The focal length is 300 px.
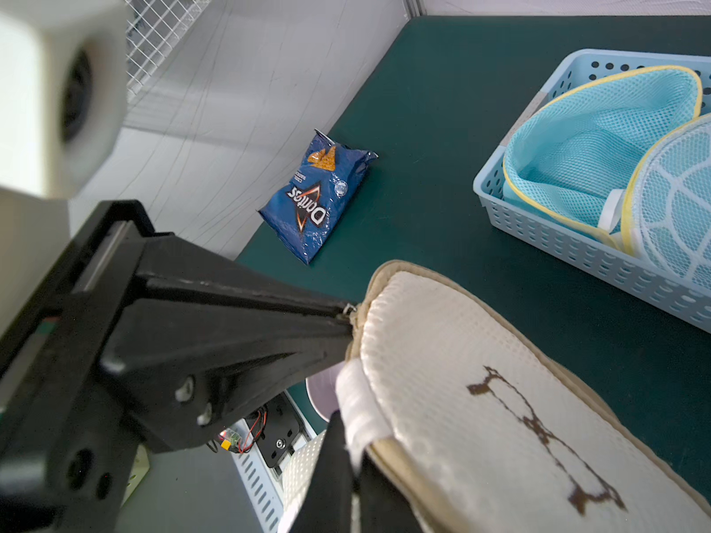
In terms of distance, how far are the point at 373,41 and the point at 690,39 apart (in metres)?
0.522

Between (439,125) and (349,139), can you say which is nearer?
(439,125)

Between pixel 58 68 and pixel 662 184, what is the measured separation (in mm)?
410

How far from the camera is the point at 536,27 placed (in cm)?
52.5

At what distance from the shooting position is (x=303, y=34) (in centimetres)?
56.6

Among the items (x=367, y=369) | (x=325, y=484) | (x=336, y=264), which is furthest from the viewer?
(x=336, y=264)

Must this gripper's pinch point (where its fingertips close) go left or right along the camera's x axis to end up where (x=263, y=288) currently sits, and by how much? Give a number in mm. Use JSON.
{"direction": "left", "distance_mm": 33}

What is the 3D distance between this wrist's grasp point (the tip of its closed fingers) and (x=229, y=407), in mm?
54

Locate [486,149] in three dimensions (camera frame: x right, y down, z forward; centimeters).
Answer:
(20.5, -17.0, 46.9)

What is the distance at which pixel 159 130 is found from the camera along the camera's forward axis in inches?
19.54

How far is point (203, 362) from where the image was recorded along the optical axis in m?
0.092

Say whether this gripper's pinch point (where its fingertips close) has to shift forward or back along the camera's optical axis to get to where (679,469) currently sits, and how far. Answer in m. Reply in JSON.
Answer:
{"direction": "forward", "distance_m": 0.164}

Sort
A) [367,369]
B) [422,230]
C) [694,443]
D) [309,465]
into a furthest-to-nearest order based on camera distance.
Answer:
1. [422,230]
2. [694,443]
3. [309,465]
4. [367,369]

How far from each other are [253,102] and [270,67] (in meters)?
0.067

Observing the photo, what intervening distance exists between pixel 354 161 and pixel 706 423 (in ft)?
1.642

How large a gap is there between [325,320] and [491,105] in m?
0.526

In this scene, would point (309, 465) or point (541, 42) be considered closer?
point (309, 465)

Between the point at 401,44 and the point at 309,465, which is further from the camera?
the point at 401,44

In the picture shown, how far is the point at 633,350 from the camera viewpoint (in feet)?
0.992

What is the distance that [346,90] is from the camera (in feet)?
2.225

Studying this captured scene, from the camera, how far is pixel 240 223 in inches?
26.48

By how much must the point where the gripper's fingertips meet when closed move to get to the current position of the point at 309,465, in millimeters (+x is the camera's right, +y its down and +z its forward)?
(-20, 35, 40)

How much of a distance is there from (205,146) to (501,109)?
525 millimetres

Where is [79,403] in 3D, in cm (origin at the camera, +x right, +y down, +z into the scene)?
(-6.7, 3.1, 7.2)

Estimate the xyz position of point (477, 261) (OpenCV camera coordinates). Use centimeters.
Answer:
(16.5, -0.6, 40.9)

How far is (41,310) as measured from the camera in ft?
0.277

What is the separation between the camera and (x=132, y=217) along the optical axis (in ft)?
0.372
